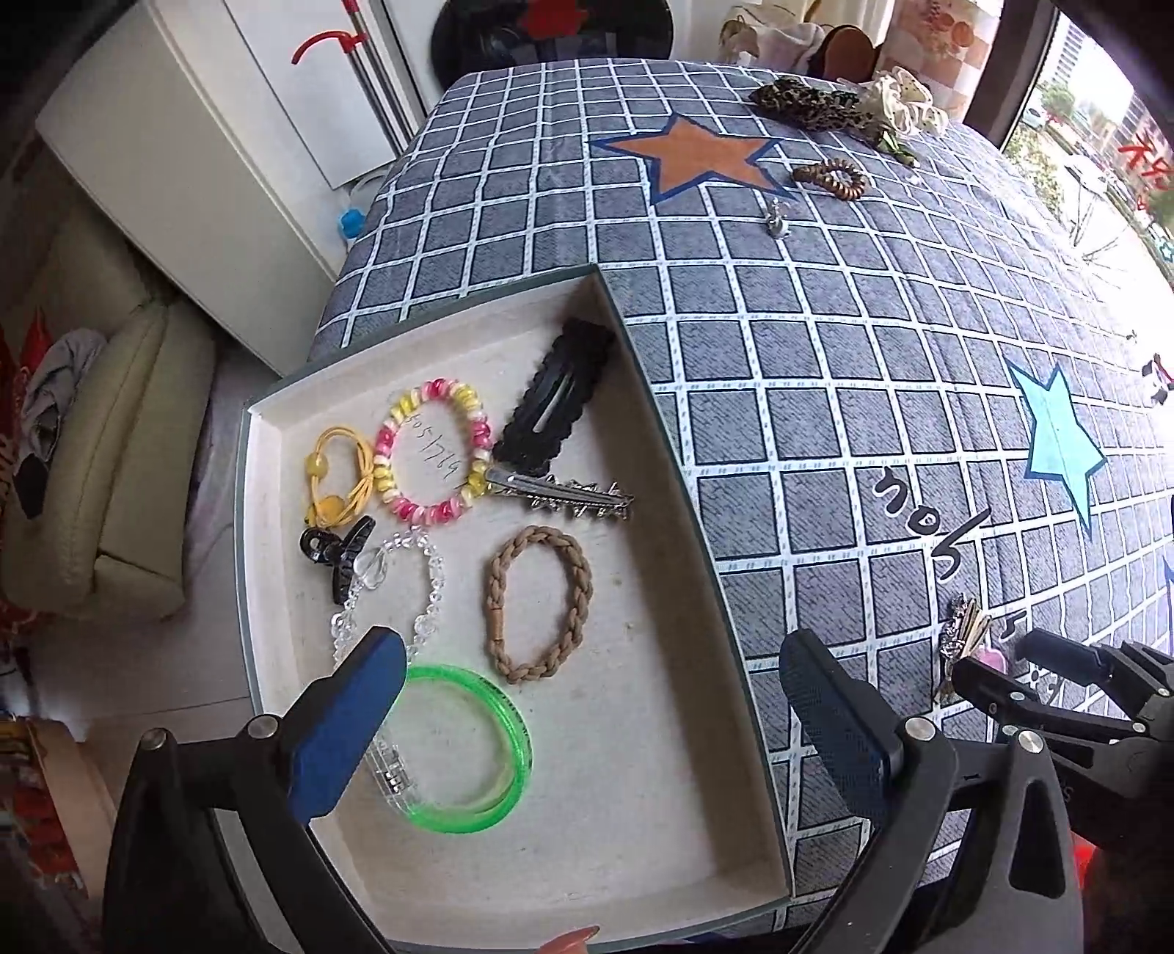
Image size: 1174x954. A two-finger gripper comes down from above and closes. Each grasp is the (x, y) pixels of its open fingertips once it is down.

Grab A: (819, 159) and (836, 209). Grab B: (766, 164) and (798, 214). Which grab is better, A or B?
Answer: A

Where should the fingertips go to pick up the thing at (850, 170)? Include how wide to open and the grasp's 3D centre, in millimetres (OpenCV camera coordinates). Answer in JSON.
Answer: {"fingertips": [[810, 160], [847, 208]], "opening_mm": 68, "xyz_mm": [180, -243, 247]}

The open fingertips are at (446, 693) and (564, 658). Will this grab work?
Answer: No

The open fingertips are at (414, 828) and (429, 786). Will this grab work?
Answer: Yes

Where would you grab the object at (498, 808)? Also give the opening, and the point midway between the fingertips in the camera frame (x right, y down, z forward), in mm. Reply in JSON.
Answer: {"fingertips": [[467, 729], [562, 717]], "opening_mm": 42, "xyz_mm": [-33, 93, 171]}

